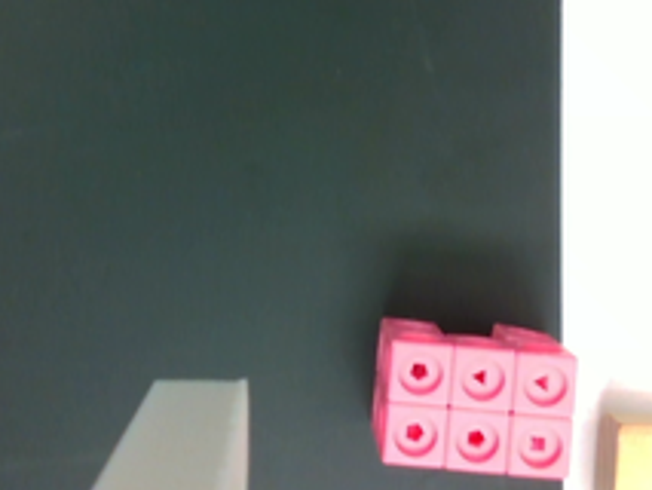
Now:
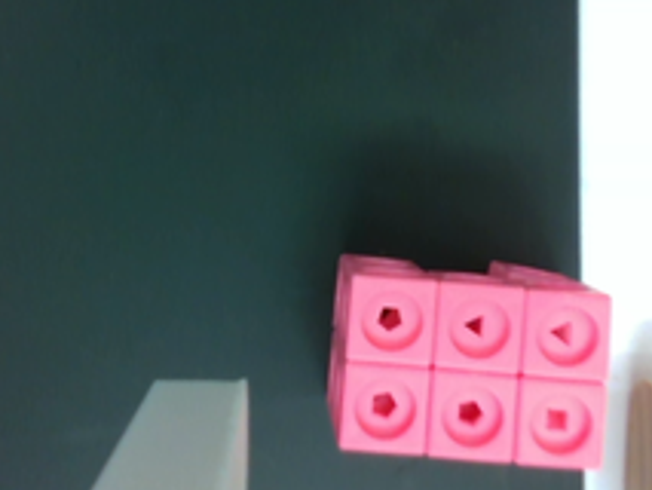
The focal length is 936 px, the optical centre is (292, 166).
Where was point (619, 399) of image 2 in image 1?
[591, 426]
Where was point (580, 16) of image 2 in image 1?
[559, 142]
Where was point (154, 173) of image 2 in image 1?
[244, 256]
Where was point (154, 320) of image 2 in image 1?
[244, 365]
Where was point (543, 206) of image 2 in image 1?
[532, 283]
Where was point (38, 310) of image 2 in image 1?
[159, 357]
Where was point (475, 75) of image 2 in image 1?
[482, 185]
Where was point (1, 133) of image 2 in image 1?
[133, 227]
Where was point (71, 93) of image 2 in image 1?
[185, 198]
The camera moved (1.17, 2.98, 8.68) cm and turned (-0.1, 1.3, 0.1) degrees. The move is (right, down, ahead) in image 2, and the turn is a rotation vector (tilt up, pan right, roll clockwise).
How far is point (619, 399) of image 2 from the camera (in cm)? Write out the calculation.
Match in image 1: (591, 426)
Lens distortion: small
Corrected for the turn = (591, 426) rotated by (0.1, -1.3, -0.1) degrees = (568, 422)
Parallax in x = 568 − 619 = -51 px
Pixels from centre = 568 − 292 = 276 px
Depth = (focal length × move right − pixels from centre × move ahead) ÷ parallax = (936 × 1.17 − 276 × 8.68) ÷ (-51) = (1095.12 − 2395.68) ÷ (-51) = -1300.56 ÷ (-51) = 25.5 cm
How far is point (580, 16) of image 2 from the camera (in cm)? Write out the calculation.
Match in image 1: (559, 142)
Lens distortion: small
Corrected for the turn = (559, 142) rotated by (0.1, -1.3, -0.1) degrees = (536, 140)
Parallax in y = 140 − 16 = 124 px
Pixels from centre = 140 − 166 = -26 px
Depth = (focal length × move down − pixels from centre × move ahead) ÷ parallax = (936 × 2.98 − (-26) × 8.68) ÷ 124 = (2789.28 − (-225.68)) ÷ 124 = 3014.96 ÷ 124 = 24.3 cm
